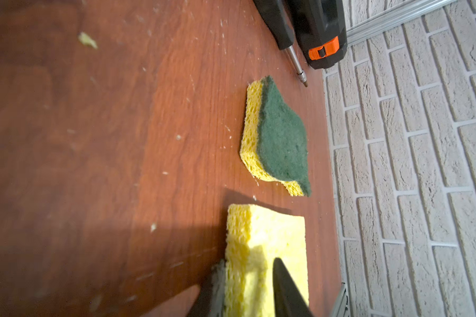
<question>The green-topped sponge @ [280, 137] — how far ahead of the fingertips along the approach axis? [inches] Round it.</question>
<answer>About 3 in along the axis.</answer>
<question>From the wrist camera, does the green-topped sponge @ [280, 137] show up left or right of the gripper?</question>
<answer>That's right.</answer>
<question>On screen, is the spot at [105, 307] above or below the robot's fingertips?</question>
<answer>The spot at [105, 307] appears below the robot's fingertips in the camera image.</answer>
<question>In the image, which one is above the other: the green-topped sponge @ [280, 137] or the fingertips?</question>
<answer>The green-topped sponge @ [280, 137] appears above the fingertips in the image.</answer>
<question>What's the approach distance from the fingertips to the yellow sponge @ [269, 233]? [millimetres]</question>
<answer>10 mm from the fingertips.</answer>
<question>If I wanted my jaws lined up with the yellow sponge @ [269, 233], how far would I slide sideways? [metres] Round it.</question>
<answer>Around 0.01 m right.</answer>
